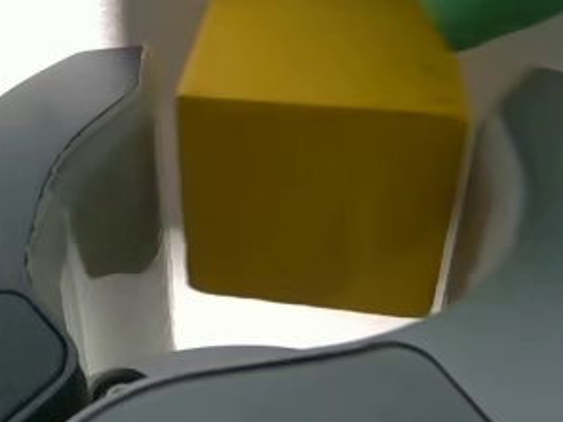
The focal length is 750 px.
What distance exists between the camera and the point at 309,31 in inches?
4.61

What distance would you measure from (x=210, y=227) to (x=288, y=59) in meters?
0.028

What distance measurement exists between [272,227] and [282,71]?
2.3 centimetres

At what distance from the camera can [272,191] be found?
0.108m

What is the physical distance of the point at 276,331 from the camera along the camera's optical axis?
19.3 cm

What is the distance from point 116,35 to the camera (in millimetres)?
143

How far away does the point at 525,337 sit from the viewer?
0.223 feet

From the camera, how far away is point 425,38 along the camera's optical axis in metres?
0.115

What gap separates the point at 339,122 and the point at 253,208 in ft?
0.062

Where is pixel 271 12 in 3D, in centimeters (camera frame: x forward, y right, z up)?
(12.2, -0.2, 3.3)

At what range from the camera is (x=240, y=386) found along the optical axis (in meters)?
0.063

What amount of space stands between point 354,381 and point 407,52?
0.204 ft

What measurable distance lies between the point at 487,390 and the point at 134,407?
2.8cm

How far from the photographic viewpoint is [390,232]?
0.362 feet

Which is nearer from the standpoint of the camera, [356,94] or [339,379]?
[339,379]

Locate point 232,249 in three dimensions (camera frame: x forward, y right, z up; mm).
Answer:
(115, -8, -6)

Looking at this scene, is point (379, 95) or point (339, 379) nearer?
point (339, 379)

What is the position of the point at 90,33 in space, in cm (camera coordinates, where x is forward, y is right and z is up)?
(14.3, -3.8, 3.6)

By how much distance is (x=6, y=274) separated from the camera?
2.92 inches

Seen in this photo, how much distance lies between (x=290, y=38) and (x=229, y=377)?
0.065 metres
